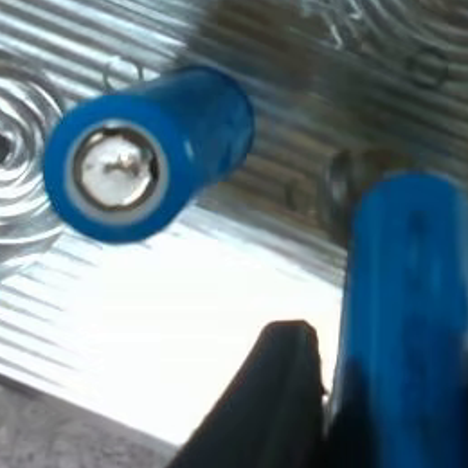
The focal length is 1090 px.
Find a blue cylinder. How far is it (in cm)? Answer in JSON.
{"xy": [191, 116], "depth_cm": 13.8}
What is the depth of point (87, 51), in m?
0.17
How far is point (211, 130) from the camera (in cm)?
14.3
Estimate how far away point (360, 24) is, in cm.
17.0
